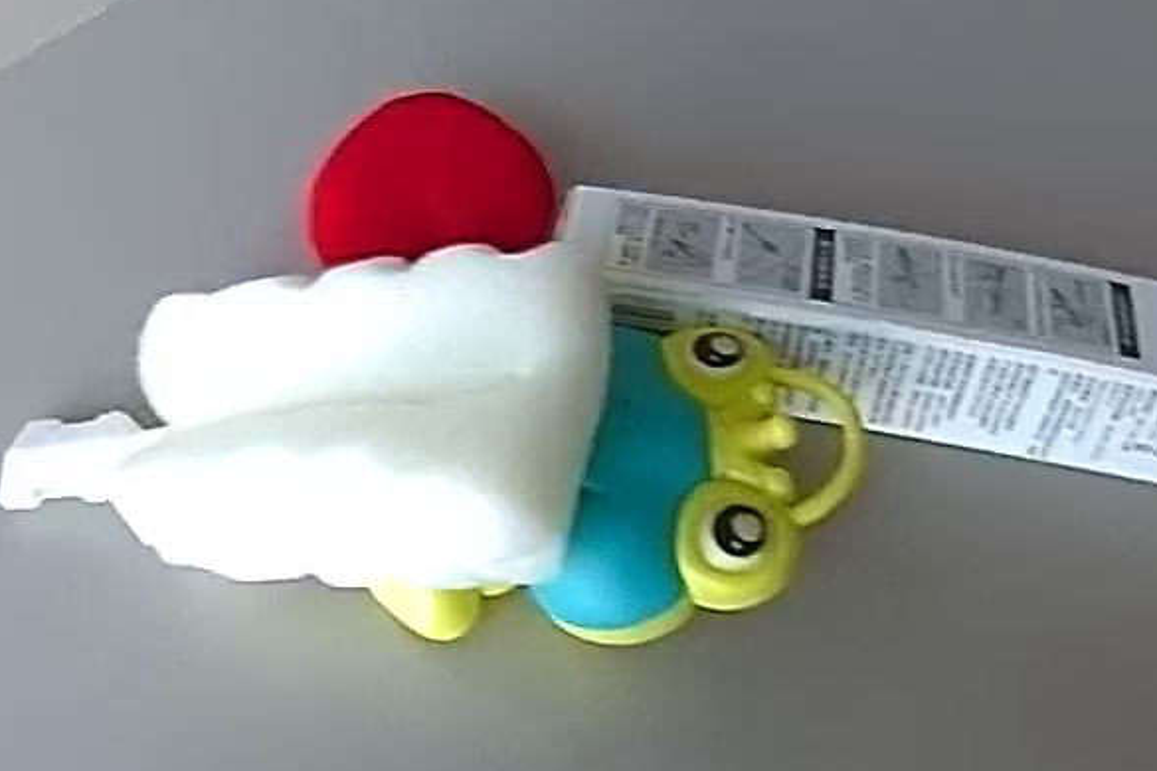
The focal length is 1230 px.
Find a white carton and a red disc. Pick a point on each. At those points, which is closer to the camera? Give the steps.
White carton: at (950, 341), depth: about 20.1 cm
Red disc: at (434, 171), depth: about 22.3 cm
Comparison: 20.1 < 22.3
Answer: white carton
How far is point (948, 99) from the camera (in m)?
0.274
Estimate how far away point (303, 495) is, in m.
0.173
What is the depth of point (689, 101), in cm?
26.9
